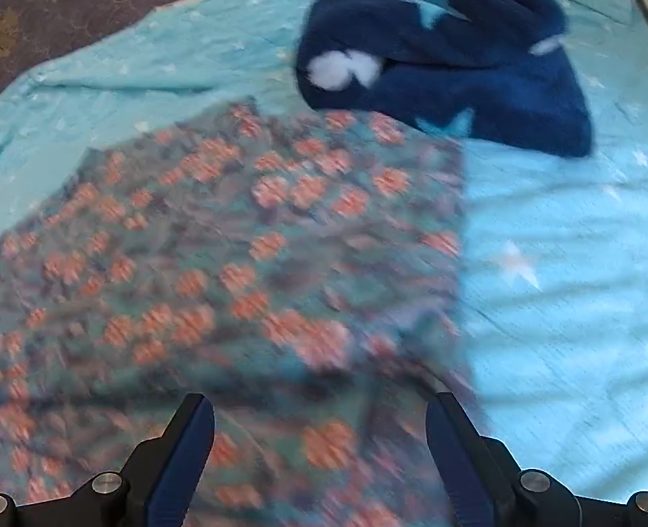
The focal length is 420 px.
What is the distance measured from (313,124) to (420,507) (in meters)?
0.230

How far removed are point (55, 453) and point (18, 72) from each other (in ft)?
3.977

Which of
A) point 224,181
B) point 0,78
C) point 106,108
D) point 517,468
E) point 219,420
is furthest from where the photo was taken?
point 0,78

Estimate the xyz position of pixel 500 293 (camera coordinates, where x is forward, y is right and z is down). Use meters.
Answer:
(0.178, 0.080, 0.013)

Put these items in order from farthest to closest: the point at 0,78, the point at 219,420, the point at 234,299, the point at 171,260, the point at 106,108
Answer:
the point at 0,78 > the point at 106,108 > the point at 171,260 > the point at 234,299 > the point at 219,420

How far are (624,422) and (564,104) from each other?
0.680ft

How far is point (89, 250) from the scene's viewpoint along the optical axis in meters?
0.263

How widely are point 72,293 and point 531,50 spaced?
332mm

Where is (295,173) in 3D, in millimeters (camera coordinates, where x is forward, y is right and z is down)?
(245, -17, -54)

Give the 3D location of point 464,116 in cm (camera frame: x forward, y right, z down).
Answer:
(25.1, 9.2, -9.8)

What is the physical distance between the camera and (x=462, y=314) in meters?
0.171

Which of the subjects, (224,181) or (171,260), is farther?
(224,181)

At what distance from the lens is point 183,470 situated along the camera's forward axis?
0.277 ft

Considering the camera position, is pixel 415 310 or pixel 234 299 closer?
pixel 415 310

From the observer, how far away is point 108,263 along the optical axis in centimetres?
24.5

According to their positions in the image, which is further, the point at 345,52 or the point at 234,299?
the point at 345,52

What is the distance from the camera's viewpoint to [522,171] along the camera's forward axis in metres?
0.237

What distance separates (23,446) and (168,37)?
2.342 feet

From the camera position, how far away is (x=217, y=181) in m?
0.270

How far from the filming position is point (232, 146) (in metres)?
0.295

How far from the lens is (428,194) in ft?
0.668

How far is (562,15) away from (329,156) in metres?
0.174

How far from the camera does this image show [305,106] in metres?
0.298
